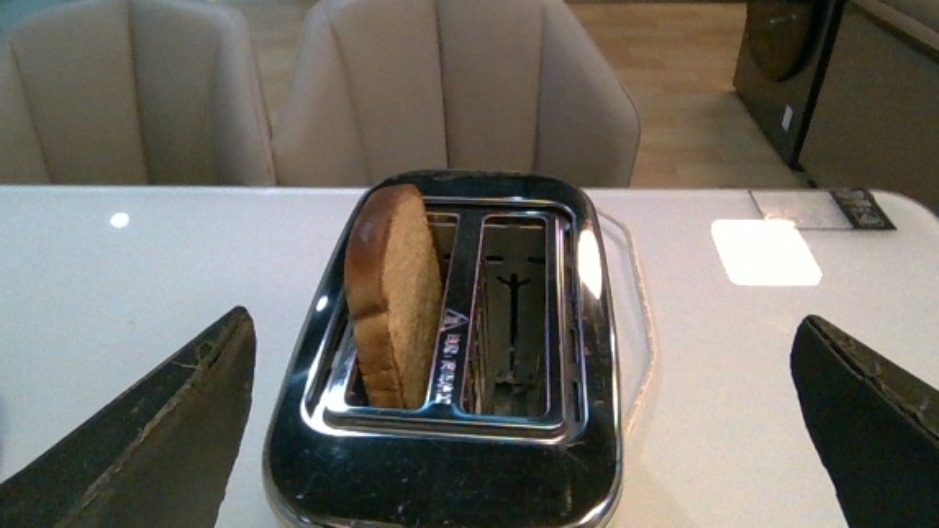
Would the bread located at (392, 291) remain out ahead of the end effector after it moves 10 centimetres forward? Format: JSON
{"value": true}
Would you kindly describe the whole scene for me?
A shiny two-slot toaster sits on a glossy white table, with a slice of bread standing in its left slot and the right slot empty. Padded beige chairs are behind the table, on a wood-look floor. Two dark gripper fingers reach in from the left and right edges of the photo.
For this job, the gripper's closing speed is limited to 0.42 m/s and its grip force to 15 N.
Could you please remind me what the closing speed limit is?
0.42 m/s
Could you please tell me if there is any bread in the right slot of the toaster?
No, that slot is empty.
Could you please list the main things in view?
A toaster, bread, a white table, chairs and gripper fingers.
